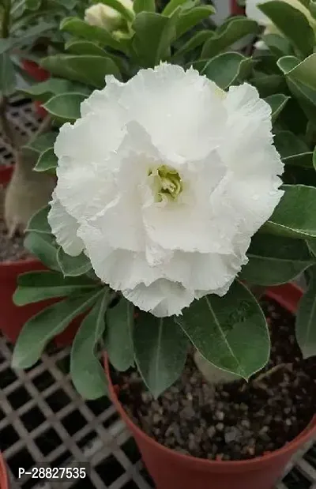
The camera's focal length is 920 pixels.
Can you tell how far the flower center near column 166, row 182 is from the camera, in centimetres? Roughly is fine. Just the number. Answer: 30
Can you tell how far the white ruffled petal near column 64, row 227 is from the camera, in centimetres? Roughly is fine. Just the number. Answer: 32
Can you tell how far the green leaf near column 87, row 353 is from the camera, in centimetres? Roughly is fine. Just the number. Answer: 40
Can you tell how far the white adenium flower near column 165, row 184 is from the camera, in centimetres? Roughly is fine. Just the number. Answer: 30
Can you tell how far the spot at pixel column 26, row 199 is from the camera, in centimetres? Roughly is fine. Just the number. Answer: 54
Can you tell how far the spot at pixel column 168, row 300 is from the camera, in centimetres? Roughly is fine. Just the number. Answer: 31
